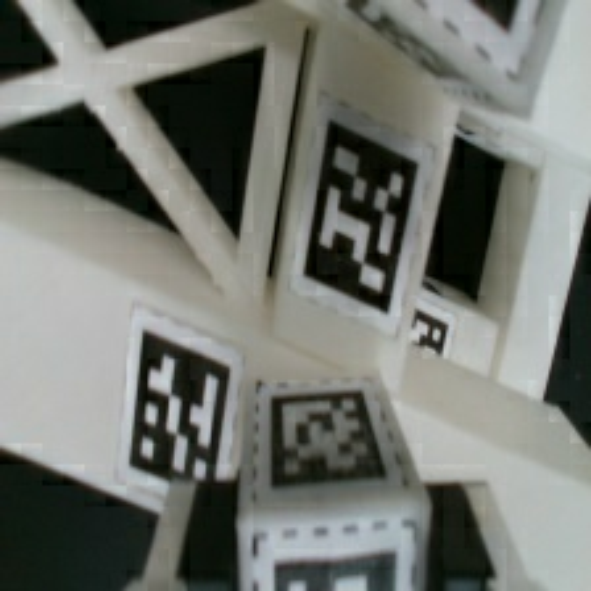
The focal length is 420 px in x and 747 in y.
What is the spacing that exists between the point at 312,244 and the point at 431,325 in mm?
96

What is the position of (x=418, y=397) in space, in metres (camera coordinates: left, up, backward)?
(-0.029, -0.015, -0.102)

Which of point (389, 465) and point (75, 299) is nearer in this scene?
point (389, 465)

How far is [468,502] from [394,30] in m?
0.047

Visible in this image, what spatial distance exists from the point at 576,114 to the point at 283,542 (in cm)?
7.9

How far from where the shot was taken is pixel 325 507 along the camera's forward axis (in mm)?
63

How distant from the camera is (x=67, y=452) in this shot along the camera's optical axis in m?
0.100

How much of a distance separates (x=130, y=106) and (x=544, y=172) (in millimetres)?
149

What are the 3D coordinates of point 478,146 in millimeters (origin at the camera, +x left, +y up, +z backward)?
(-80, 36, -186)

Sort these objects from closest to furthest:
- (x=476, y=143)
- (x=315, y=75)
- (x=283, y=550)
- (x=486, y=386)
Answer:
(x=283, y=550) → (x=315, y=75) → (x=486, y=386) → (x=476, y=143)

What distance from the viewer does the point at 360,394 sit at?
0.083 metres

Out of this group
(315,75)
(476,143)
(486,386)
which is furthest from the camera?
(476,143)

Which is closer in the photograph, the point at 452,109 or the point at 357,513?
the point at 357,513

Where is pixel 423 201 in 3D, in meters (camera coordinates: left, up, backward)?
(-0.027, 0.011, -0.091)

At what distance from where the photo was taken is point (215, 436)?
10.0 centimetres

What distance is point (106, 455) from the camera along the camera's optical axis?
100 mm

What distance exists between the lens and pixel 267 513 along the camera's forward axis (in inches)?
2.47

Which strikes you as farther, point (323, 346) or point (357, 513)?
point (323, 346)

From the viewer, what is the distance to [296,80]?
0.102 meters

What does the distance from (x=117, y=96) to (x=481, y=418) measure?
9.9cm

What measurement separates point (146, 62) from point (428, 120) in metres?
0.063

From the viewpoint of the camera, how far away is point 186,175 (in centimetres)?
10.6

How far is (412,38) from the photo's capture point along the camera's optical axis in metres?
0.062
